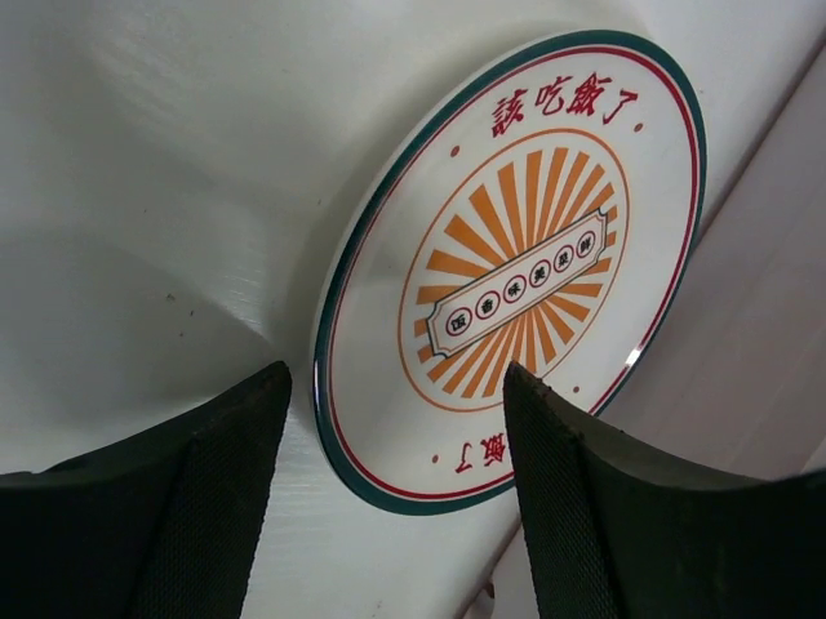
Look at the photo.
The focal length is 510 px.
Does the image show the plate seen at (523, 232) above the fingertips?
Yes.
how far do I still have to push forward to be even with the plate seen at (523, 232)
4.8 centimeters forward.
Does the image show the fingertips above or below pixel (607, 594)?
The fingertips appear above pixel (607, 594) in the image.
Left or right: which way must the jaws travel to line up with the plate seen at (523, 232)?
Right, judging by the image.
